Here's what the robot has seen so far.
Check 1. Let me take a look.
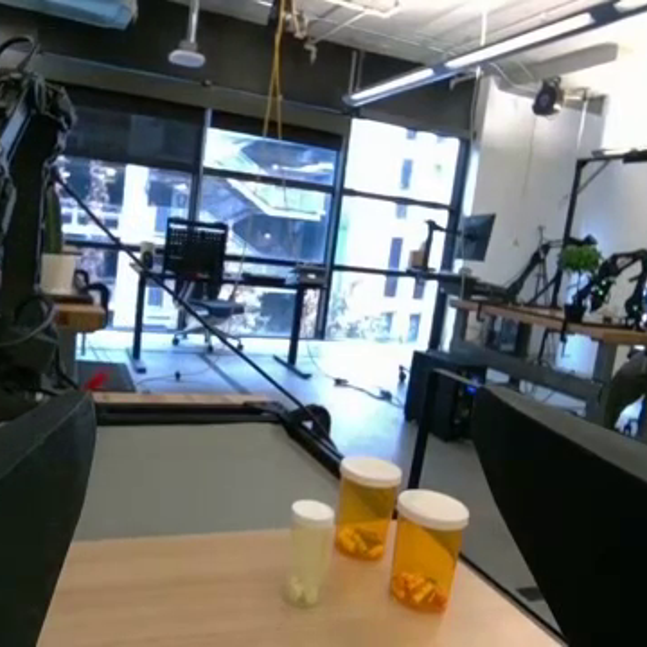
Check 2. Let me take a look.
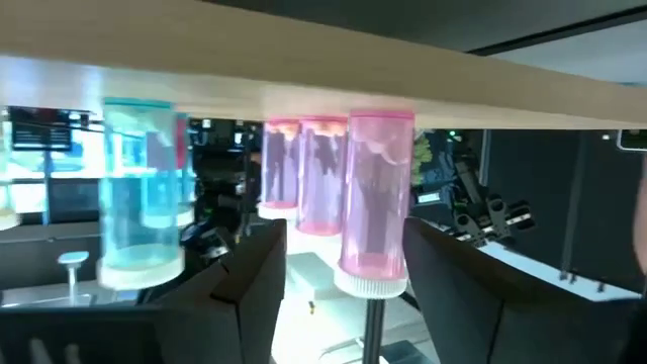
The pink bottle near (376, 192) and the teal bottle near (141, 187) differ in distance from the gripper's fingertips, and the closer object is the pink bottle.
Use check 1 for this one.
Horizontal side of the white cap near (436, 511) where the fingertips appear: left
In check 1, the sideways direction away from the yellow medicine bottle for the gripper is left.
